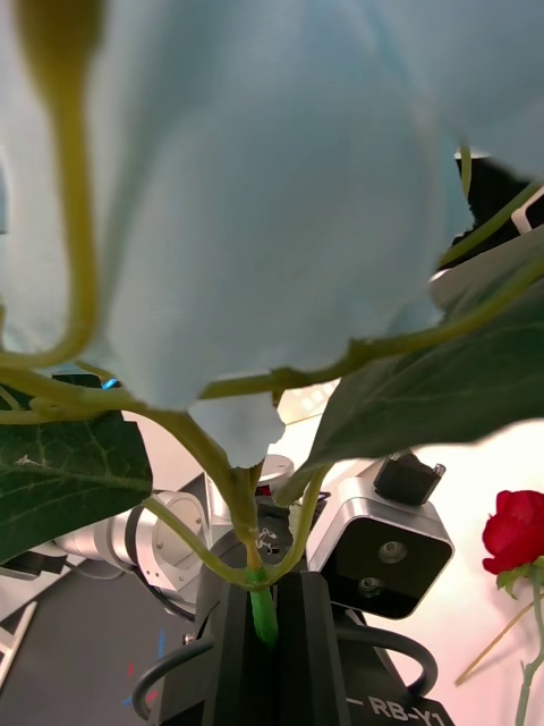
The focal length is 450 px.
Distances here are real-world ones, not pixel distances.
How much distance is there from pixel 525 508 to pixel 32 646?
2.83 m

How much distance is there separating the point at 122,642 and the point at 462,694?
2.00 m

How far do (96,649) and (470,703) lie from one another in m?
2.15

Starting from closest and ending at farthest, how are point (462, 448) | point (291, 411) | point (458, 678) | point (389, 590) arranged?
point (389, 590)
point (458, 678)
point (462, 448)
point (291, 411)

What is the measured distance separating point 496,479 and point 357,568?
411 millimetres

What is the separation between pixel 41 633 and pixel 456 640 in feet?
8.98

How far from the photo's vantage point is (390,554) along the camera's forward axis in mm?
171

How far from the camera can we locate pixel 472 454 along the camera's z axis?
0.56 m

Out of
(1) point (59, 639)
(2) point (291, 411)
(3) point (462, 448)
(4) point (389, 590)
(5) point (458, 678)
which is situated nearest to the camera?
(4) point (389, 590)

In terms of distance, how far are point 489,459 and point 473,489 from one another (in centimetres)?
4.5

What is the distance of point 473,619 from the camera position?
1.344ft

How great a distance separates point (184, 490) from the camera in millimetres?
2731

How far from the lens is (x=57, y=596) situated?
103.81 inches

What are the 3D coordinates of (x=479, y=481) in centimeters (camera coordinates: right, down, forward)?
(25.3, 13.8, 52.3)

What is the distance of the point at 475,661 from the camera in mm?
383

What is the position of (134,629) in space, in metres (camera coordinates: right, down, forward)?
(-0.587, 1.177, 1.964)

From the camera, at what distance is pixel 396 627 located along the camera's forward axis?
45.0 centimetres

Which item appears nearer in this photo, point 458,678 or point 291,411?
point 458,678

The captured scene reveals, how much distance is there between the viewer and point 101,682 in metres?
1.82

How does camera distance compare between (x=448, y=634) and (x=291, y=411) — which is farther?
(x=291, y=411)

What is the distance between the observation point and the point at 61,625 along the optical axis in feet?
7.72

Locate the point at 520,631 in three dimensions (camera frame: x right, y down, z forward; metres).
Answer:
(0.219, 0.230, 0.379)

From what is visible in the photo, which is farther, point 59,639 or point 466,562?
point 59,639
